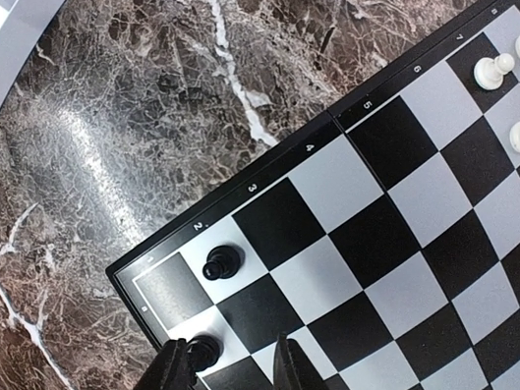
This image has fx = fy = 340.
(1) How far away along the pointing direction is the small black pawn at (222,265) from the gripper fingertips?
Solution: about 5.1 cm
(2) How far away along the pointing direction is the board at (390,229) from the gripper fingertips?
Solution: about 5.3 cm
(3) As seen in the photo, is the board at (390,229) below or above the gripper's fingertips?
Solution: above
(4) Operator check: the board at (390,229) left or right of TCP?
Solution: right
